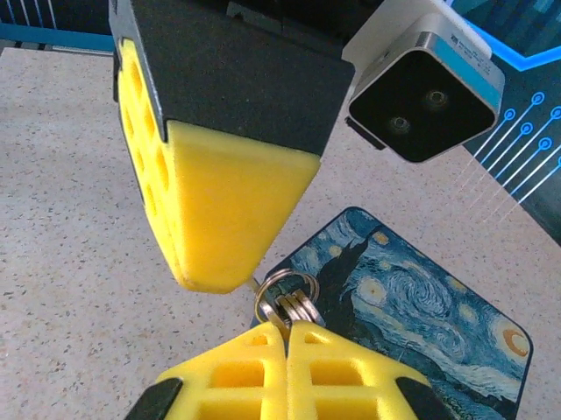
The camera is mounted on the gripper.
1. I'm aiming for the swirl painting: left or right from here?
right
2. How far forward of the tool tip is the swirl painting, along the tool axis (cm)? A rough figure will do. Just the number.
13
